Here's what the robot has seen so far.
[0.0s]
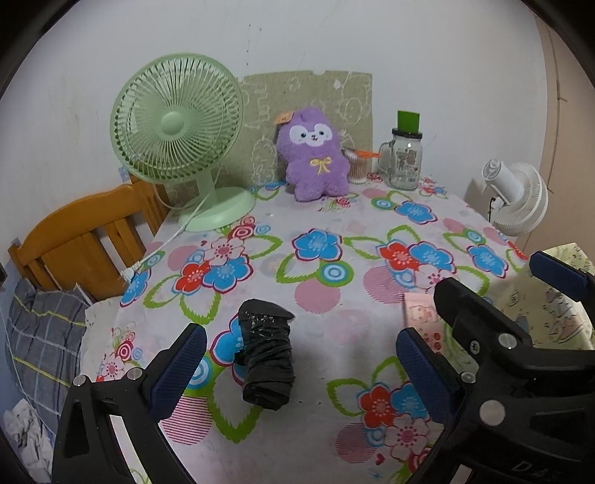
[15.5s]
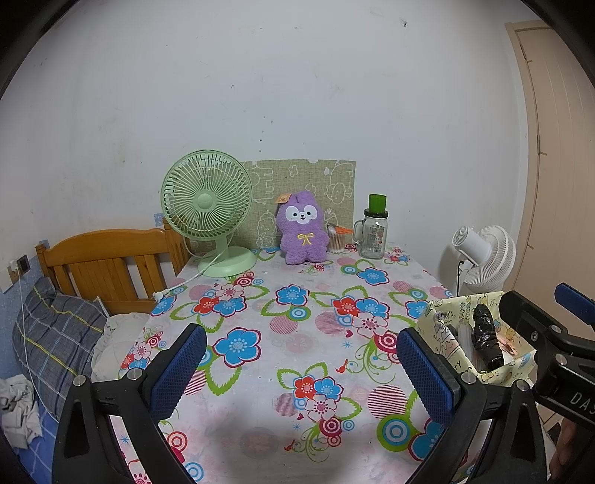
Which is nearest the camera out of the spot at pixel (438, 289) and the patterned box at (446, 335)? the patterned box at (446, 335)
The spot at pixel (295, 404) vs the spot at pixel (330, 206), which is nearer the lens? the spot at pixel (295, 404)
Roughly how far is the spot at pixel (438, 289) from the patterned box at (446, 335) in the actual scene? 31.1 cm
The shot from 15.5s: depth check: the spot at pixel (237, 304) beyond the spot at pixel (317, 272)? no
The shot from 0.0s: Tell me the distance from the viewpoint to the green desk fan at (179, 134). 25.2 cm
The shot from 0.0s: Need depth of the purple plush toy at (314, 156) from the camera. 41.8 cm
